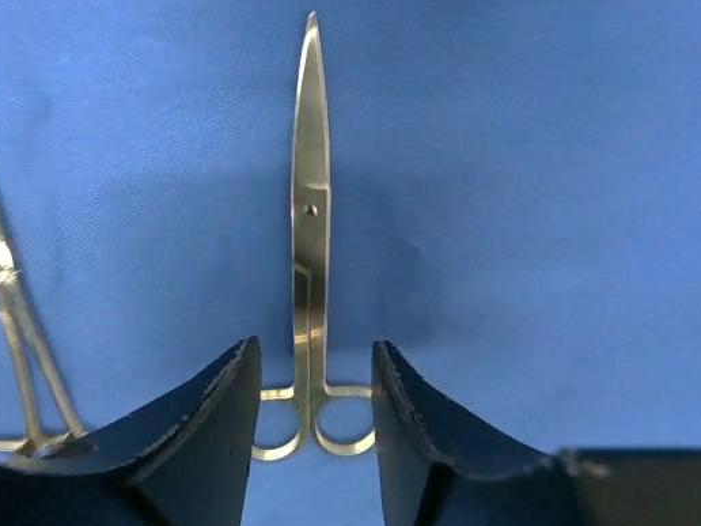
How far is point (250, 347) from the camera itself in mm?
134

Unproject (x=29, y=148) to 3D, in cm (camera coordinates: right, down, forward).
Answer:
(-8.0, -2.8, 13.1)

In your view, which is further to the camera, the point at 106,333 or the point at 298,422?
the point at 298,422

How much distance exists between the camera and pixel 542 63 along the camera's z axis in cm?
14.5

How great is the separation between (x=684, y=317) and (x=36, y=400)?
0.713ft

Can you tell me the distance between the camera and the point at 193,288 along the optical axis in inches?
6.04

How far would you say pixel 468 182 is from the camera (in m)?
0.155

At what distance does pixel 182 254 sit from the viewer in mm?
149

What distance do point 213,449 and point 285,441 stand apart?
0.311 feet

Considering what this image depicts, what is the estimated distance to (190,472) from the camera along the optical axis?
0.077 metres

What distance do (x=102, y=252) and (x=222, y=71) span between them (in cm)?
5.9

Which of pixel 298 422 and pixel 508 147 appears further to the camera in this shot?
pixel 298 422

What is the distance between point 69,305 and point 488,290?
0.126 meters

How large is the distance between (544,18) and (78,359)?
161 millimetres

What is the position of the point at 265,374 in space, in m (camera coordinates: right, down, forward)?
(-0.027, 0.036, 0.169)

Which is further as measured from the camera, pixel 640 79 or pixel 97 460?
pixel 640 79

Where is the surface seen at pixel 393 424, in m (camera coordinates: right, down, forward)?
(0.008, 0.029, 0.095)

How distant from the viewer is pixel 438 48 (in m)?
0.139

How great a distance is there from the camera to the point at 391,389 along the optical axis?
4.04 inches

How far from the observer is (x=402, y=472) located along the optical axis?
8.3 cm

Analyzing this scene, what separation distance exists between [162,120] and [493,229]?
3.86 inches

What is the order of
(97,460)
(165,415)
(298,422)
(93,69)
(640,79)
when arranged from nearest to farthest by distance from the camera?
(97,460) → (165,415) → (93,69) → (640,79) → (298,422)

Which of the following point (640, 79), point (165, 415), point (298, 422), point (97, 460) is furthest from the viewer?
point (298, 422)
